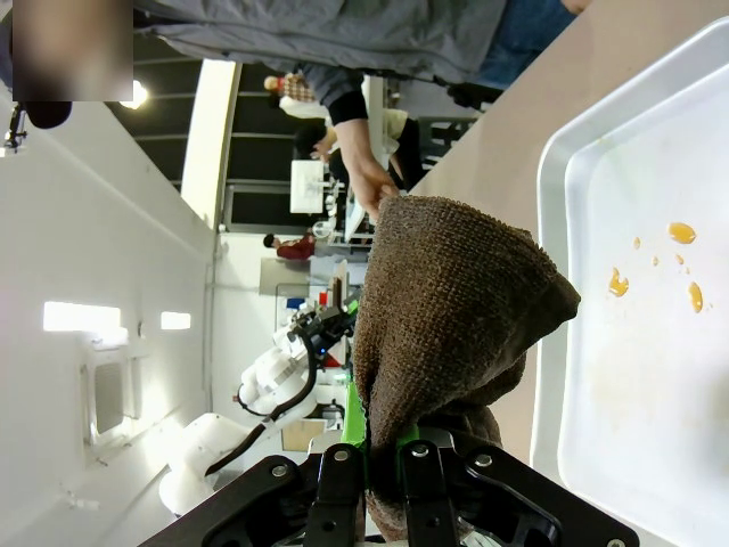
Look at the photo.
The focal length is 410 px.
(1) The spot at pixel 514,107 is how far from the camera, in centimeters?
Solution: 48.4 centimeters.
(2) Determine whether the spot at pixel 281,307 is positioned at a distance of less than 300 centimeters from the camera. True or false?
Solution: False.
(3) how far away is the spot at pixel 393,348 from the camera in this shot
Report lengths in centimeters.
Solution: 11.3 centimeters.
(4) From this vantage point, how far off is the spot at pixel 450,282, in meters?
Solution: 0.106 meters.
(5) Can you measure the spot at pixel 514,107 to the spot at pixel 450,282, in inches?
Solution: 18.6 inches.
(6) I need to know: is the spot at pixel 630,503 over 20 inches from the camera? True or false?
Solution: False.
